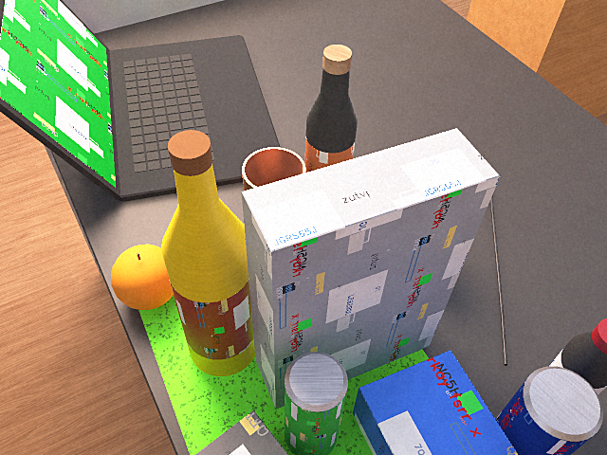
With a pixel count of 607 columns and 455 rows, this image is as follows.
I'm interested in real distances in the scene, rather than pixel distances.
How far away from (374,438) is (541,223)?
1.292ft

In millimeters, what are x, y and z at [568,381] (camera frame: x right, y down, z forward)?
(229, 133, 494)

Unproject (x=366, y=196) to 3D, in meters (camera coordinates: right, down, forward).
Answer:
(0.046, -0.022, 0.415)

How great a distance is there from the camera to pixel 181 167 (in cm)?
40.4

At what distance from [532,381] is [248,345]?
0.899ft

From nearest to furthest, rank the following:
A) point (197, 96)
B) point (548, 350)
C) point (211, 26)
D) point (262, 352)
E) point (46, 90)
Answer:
1. point (262, 352)
2. point (548, 350)
3. point (46, 90)
4. point (197, 96)
5. point (211, 26)

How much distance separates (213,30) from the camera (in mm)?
1037

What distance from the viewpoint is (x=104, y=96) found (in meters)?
0.864

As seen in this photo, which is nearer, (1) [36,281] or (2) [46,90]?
(2) [46,90]

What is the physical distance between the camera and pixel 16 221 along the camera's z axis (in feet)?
5.246

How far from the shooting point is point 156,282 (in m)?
0.622

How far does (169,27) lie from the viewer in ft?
3.415

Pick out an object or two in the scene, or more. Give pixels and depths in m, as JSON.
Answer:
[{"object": "can", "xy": [314, 403], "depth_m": 0.461}, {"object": "bottle", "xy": [208, 263], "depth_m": 0.465}]

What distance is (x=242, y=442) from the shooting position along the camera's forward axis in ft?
1.639

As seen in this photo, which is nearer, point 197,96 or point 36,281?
point 197,96

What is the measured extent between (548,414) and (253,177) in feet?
1.388

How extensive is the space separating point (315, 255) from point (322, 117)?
0.915 feet

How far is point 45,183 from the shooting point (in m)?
1.693
